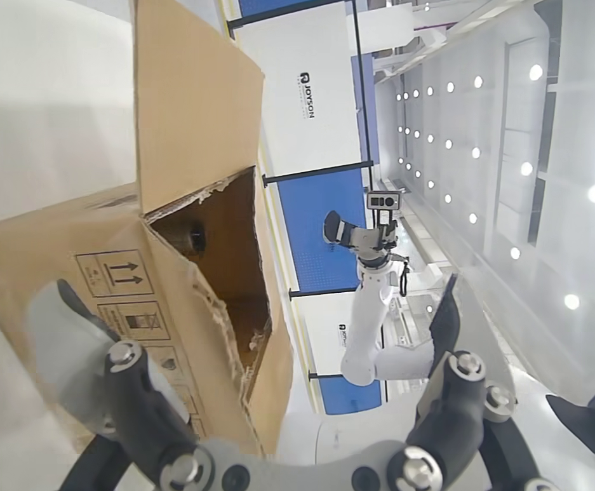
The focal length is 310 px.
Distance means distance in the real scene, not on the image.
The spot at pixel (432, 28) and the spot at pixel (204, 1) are 16 feet apart.
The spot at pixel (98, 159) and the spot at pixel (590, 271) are 19 feet apart.
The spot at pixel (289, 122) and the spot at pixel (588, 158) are 14 feet apart.
